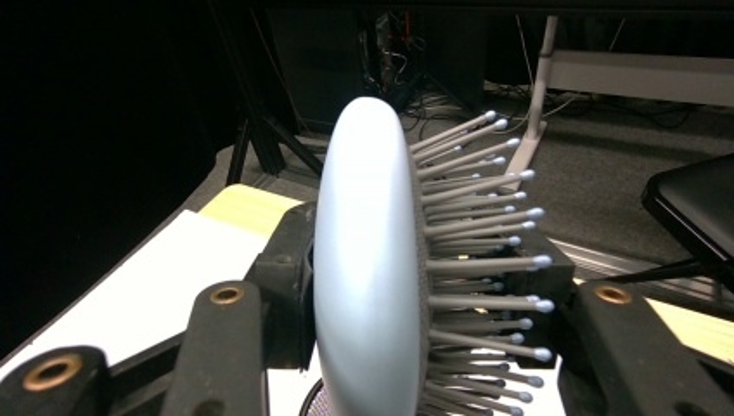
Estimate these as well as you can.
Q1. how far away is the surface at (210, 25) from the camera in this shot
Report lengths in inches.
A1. 49 inches

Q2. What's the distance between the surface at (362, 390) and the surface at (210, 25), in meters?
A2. 1.45 meters

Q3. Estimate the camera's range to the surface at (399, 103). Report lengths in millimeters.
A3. 1829 millimeters

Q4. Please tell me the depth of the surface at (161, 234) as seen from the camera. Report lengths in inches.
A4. 22 inches

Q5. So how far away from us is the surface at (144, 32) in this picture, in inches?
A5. 43 inches

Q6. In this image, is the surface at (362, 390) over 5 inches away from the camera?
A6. no

